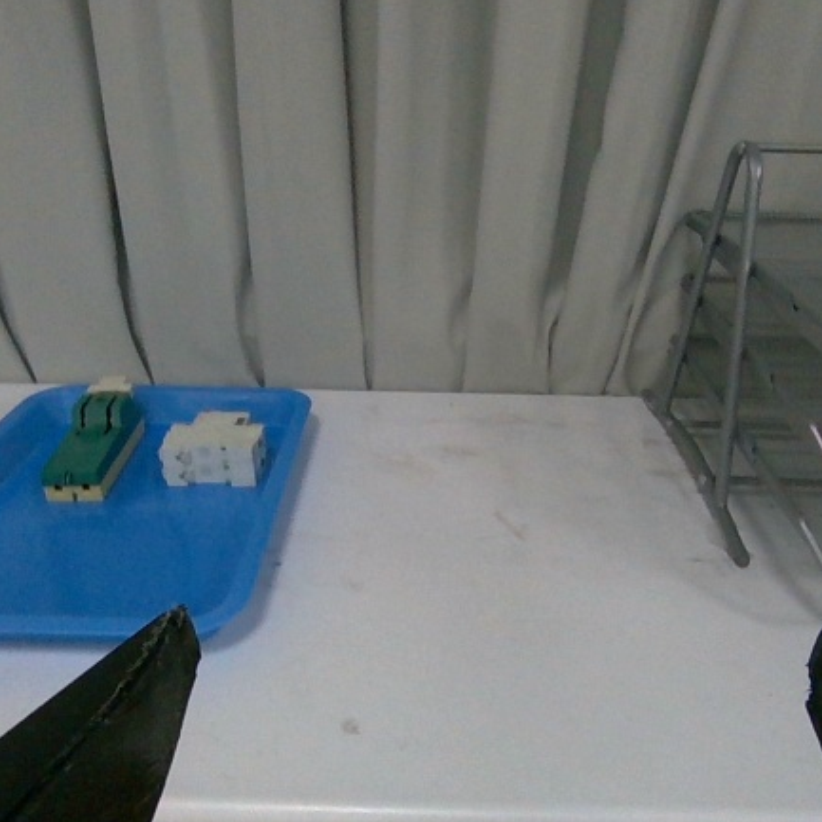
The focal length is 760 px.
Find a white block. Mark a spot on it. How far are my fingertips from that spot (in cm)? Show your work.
Where the fingertips would meet: pixel (489, 619), depth ≈ 10.2 cm
White block: pixel (211, 450), depth ≈ 58.9 cm
Ahead = object depth - fingertip depth = 58.9 - 10.2 = 48.7 cm
Right of the fingertips ≈ -17.3 cm
Down from the fingertips ≈ -2.8 cm
Straight-line distance = sqrt(ahead^2 + right^2 + down^2) = sqrt(48.7^2 + (-17.3)^2 + (-2.8)^2) = 51.8 cm
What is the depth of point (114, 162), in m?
0.621
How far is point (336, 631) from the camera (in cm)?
47.2
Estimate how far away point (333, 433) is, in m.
0.688
